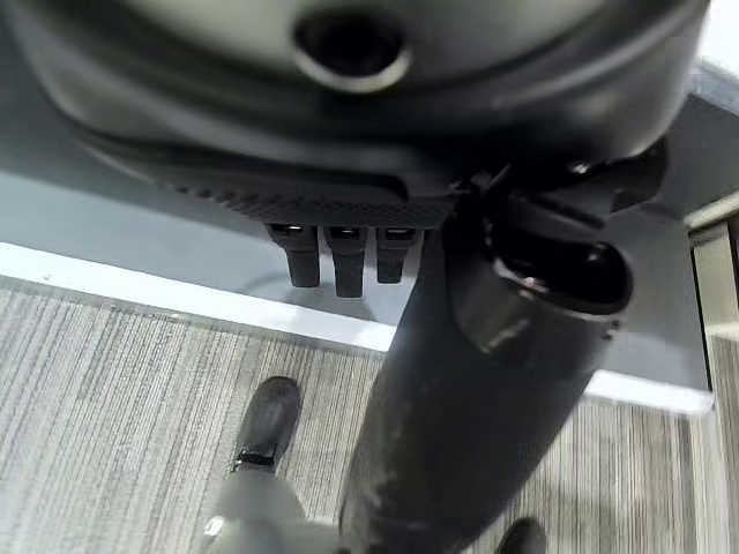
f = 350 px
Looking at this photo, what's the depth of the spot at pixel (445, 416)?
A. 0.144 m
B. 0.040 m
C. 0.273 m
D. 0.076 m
D
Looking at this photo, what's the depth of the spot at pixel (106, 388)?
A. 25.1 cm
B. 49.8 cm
B
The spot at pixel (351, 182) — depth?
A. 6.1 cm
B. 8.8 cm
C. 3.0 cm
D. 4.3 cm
A
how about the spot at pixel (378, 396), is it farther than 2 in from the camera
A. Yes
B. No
A
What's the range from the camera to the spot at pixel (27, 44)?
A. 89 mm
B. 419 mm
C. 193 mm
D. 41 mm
D
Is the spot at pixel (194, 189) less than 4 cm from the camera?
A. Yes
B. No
B
